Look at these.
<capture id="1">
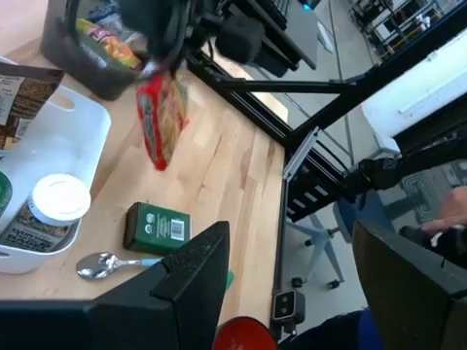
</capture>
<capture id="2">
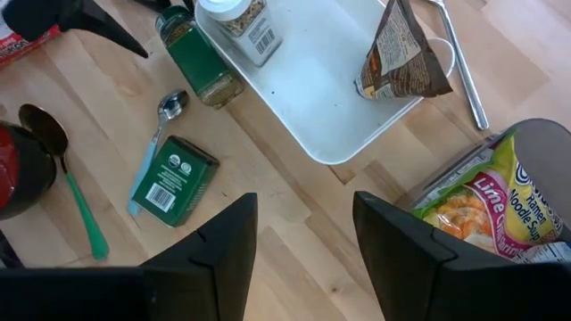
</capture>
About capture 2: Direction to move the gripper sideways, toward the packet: right.
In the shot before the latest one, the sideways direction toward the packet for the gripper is left.
